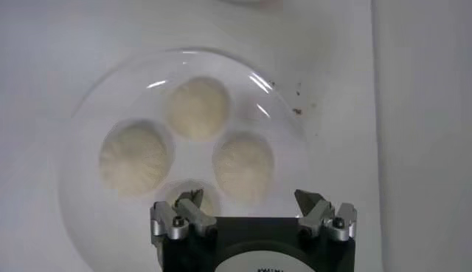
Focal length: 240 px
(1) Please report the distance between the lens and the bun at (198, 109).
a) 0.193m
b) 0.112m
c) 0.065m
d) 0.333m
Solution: d
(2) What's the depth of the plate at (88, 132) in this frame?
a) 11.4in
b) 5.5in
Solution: a
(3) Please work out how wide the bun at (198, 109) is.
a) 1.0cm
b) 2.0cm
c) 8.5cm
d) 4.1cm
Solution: c
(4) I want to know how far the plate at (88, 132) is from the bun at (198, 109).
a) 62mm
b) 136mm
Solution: b
